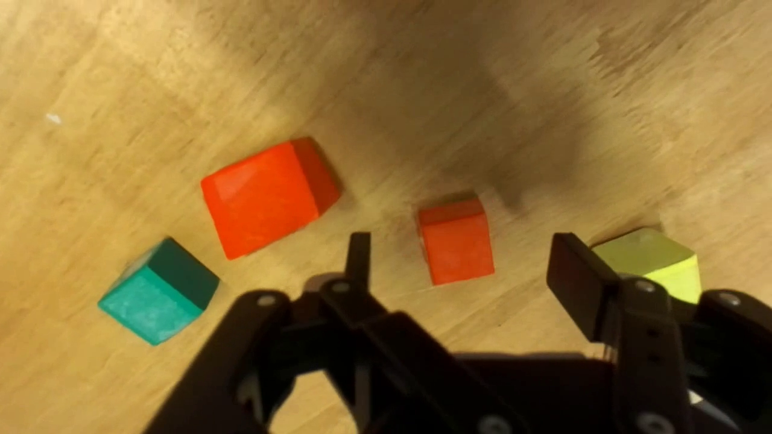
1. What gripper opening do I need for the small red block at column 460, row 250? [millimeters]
roughly 27 mm
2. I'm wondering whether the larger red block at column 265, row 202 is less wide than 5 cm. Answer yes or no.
yes
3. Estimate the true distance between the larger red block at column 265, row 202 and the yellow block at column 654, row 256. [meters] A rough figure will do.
Straight line: 0.16 m.
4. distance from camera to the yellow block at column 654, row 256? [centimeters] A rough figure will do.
Looks like 19 cm.
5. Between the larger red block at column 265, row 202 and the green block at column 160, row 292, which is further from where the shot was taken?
The green block lies farther out.
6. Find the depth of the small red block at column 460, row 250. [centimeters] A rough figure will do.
Somewhere near 18 cm.
